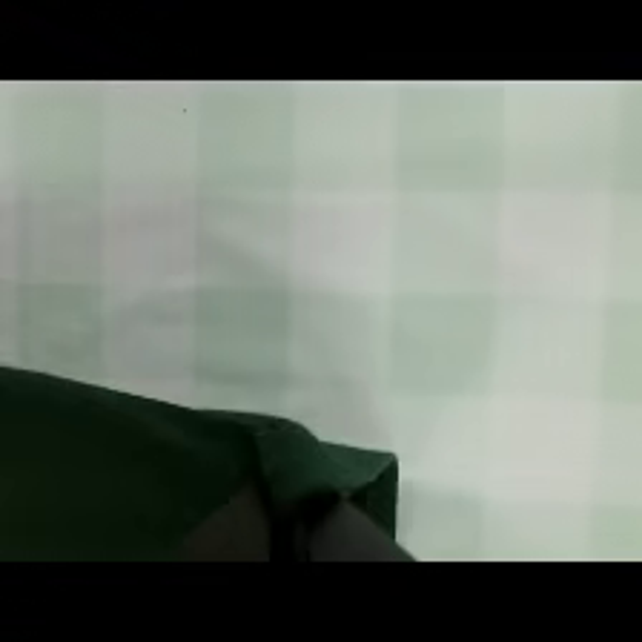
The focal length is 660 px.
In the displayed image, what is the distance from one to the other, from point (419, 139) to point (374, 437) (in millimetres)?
117

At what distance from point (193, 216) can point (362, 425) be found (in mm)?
108

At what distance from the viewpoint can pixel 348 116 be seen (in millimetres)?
252

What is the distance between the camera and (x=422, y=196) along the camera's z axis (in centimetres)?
25.0

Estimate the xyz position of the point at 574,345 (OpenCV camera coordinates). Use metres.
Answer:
(0.111, -0.004, 0.247)

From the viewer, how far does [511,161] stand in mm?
245

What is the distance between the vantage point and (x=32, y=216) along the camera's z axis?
27.6cm

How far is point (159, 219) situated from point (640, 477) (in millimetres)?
212

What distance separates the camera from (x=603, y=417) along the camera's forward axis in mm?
248

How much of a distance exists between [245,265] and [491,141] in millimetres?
104

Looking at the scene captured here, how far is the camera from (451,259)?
251mm

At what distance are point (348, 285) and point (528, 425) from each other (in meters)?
0.09

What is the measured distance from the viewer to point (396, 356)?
10.17 inches

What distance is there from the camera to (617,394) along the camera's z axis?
24.7cm

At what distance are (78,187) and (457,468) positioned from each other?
19.1 centimetres

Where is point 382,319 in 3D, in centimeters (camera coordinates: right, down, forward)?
(4.1, -1.5, 25.8)

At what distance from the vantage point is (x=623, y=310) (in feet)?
0.80

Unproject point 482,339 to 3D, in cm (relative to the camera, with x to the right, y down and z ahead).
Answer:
(7.8, -0.7, 25.2)
